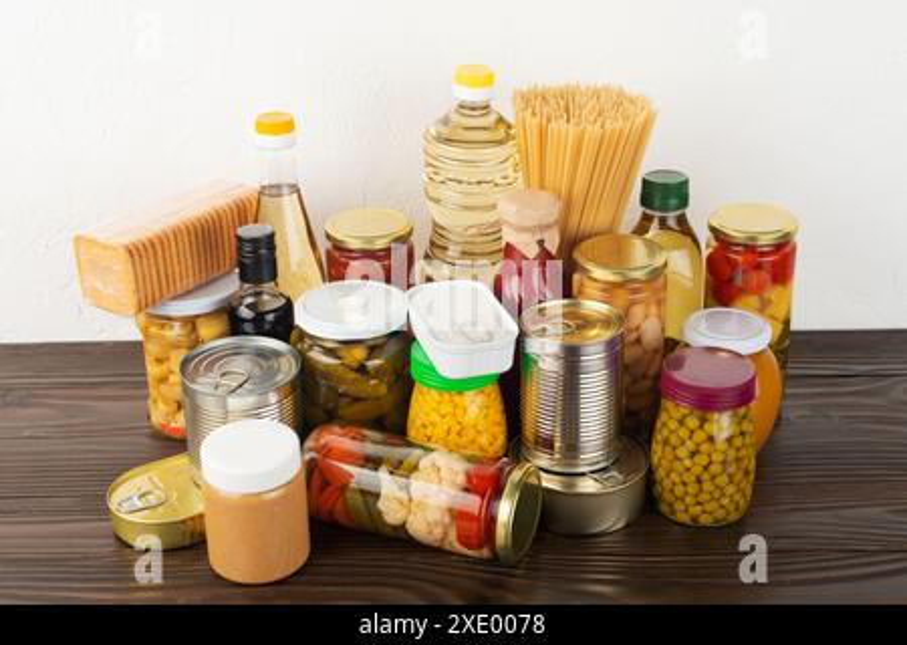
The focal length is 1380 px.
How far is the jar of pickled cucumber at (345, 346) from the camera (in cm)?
112.8
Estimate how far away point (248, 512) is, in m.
1.005
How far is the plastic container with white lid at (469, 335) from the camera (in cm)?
108.3
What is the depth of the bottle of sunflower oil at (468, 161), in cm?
126.6
